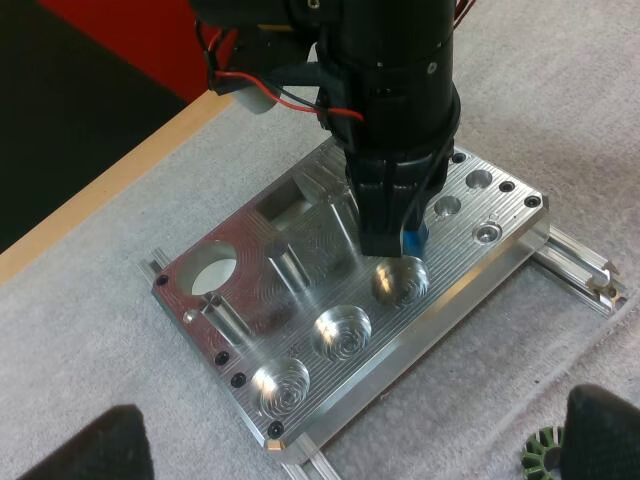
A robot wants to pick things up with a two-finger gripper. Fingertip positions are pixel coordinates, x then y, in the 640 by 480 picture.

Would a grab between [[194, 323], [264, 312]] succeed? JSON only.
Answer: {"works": true}

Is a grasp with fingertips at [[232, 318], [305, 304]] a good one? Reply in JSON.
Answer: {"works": false, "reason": "finger_hits_object"}

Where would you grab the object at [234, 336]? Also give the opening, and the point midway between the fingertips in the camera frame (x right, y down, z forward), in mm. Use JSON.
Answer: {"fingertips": [[206, 343], [251, 304]], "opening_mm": 39, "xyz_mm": [-69, 49, 406]}

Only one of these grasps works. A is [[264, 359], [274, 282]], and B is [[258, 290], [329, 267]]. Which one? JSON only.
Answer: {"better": "B", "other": "finger_hits_object"}

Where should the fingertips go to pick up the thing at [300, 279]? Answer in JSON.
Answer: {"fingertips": [[268, 289], [316, 259]]}

